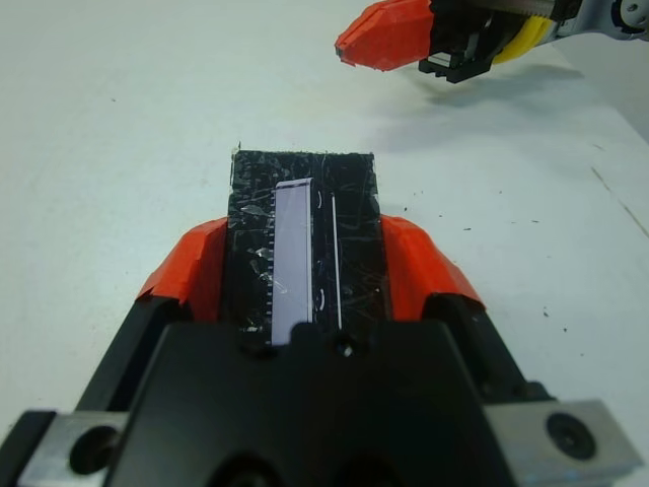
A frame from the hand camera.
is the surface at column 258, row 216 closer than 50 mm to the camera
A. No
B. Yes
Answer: A. No
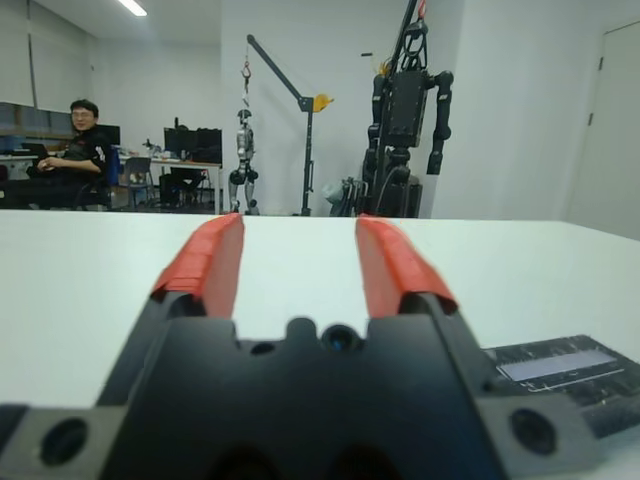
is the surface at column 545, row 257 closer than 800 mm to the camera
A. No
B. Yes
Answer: B. Yes
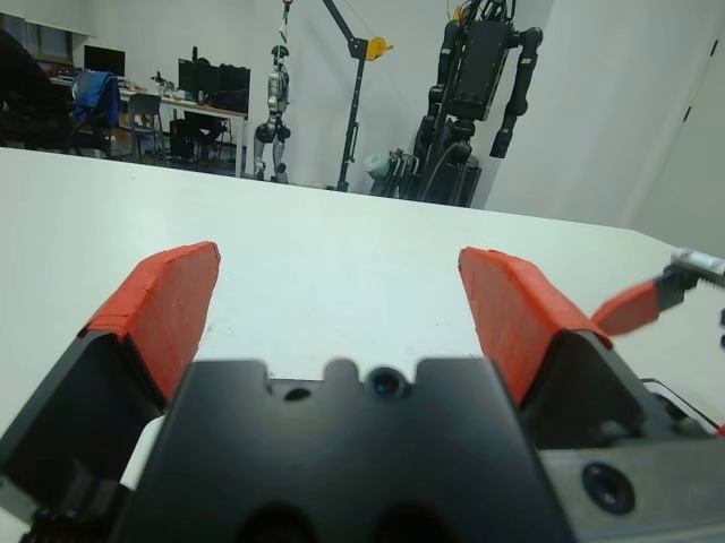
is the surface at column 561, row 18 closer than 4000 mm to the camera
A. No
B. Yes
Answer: B. Yes
